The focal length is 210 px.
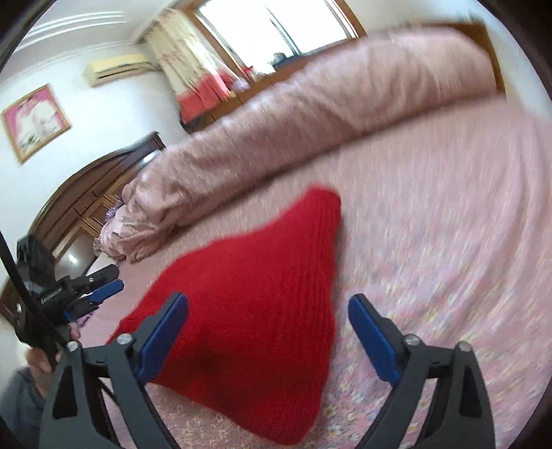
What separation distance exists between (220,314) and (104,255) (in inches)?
45.77

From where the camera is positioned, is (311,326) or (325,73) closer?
(311,326)

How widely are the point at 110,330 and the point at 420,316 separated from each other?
24.76 inches

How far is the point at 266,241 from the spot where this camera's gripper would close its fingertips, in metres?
0.053

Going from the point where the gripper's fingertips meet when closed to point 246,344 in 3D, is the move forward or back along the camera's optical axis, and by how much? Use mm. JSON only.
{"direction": "back", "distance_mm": 23}

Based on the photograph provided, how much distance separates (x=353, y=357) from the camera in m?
0.130

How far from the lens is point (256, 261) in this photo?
0.499ft

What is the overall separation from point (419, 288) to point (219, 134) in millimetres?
425

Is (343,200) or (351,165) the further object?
(351,165)

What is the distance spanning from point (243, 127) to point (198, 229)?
0.833 ft

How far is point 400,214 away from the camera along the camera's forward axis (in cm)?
19.5

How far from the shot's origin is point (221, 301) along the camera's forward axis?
0.128 metres

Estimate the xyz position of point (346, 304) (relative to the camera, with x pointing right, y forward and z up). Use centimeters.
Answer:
(6.9, 16.7, -5.9)

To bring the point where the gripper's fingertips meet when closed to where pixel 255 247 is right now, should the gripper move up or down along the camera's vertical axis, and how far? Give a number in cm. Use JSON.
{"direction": "up", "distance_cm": 2.8}

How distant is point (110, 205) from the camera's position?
120.2 centimetres

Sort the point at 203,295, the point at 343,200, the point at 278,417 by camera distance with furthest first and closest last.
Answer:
the point at 343,200
the point at 203,295
the point at 278,417

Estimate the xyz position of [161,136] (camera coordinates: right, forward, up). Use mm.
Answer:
(-1106, 1847, 1051)

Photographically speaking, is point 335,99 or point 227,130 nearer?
point 335,99

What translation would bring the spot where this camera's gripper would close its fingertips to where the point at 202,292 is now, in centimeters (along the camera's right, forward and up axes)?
(-4.7, 1.4, -0.3)

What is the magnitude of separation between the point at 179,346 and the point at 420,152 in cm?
36.5

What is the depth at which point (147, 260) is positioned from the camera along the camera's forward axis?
1.871 feet

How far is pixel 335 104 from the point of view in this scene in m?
0.314

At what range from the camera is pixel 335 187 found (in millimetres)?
298

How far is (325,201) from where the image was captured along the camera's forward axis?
0.207 metres

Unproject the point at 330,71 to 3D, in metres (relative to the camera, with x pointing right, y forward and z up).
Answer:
(0.133, 0.324, 0.343)

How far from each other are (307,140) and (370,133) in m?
0.131

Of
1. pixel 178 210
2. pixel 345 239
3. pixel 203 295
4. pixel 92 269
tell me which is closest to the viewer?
pixel 203 295
